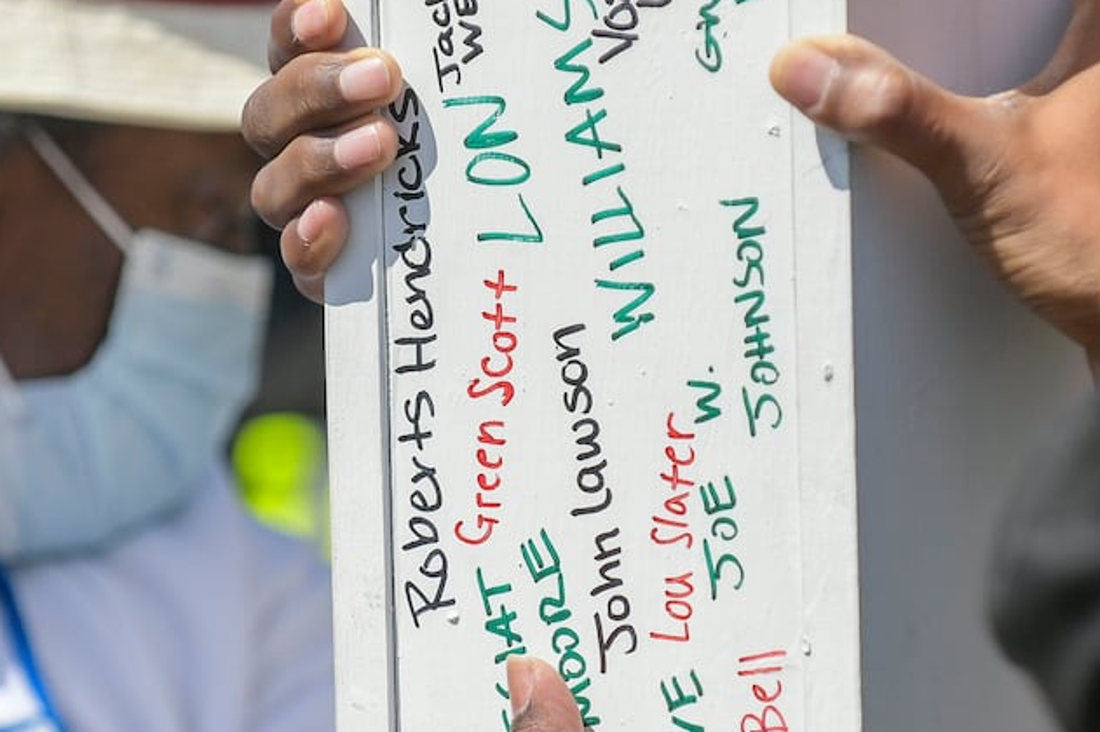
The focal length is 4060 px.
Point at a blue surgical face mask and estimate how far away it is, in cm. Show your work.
Location: (114, 398)
Edge pixels: (14, 560), (203, 248)
Apparent size = √((203 − 14)² + (560 − 248)²) = 365 px
Physical size ≈ 14.0 cm
Depth = focal length × physical size / apparent size = 4060 × 14.0 / 365 = 155.7 cm
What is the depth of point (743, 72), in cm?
102.2
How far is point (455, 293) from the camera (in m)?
1.057
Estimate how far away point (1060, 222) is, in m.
1.031
